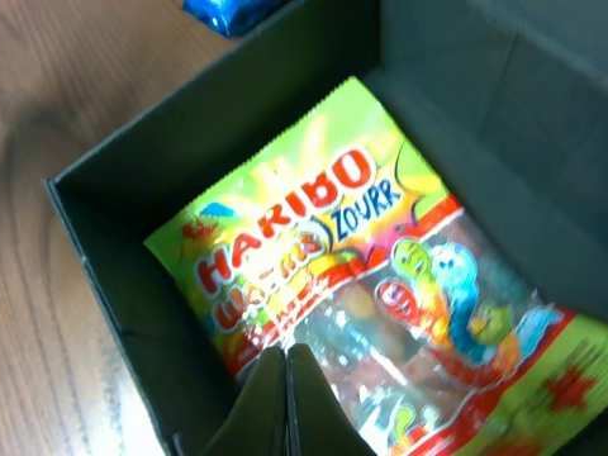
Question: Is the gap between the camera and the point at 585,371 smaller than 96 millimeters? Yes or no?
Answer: no

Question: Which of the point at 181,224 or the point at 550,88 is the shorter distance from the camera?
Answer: Of the point at 181,224 and the point at 550,88, the lower depth value goes to the point at 550,88.

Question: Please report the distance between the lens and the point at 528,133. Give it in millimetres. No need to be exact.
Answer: The point at 528,133 appears at a camera distance of 182 millimeters.

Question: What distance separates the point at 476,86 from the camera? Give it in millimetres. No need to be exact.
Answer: The point at 476,86 is at a depth of 189 millimeters.

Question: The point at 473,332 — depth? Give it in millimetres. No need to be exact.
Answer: The depth of the point at 473,332 is 176 millimeters.

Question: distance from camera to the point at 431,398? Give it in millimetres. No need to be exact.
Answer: The camera's distance to the point at 431,398 comes out to 168 millimeters.

